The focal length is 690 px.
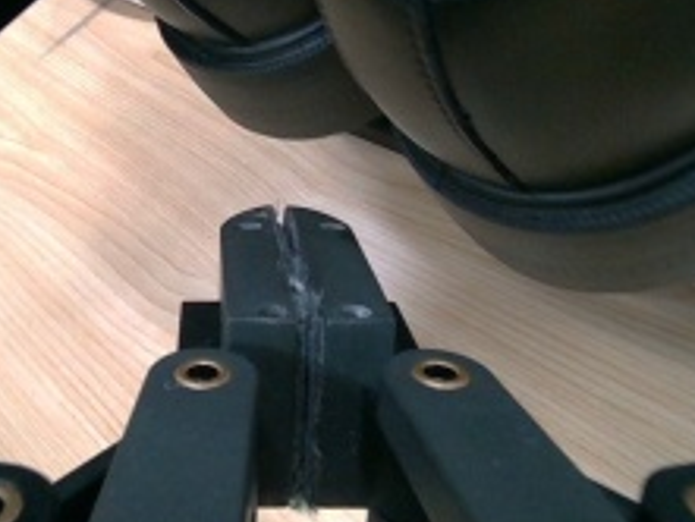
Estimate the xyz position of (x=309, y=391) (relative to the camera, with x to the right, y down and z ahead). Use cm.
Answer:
(-0.5, 1.6, 8.4)

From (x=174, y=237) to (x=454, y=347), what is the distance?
0.14 meters

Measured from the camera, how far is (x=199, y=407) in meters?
0.07

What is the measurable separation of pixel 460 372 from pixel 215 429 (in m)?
0.03

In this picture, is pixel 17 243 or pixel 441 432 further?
pixel 17 243

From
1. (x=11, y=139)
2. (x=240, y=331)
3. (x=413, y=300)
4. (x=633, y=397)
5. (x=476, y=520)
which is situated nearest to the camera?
(x=476, y=520)

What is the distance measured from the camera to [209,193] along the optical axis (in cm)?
32.3

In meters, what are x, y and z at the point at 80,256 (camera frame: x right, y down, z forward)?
(-0.132, -0.002, 0.323)

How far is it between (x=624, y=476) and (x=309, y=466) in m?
0.16

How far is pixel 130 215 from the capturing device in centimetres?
32.9

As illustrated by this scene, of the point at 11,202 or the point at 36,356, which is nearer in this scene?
the point at 36,356

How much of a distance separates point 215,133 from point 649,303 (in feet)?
0.69

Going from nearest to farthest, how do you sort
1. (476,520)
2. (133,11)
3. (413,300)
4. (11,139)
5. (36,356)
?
(476,520)
(413,300)
(36,356)
(11,139)
(133,11)

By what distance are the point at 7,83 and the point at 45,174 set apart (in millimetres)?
114

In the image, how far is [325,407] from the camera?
8.5 centimetres

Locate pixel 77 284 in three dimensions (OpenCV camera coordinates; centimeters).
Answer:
(-13.0, 1.2, 31.2)

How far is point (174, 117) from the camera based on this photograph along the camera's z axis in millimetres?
362

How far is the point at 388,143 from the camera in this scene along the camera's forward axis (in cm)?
30.7

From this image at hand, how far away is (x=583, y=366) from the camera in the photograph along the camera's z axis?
23.9cm

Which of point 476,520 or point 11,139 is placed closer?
point 476,520

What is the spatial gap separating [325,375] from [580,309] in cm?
18.4

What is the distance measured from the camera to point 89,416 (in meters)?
0.27

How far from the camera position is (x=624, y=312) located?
0.24m
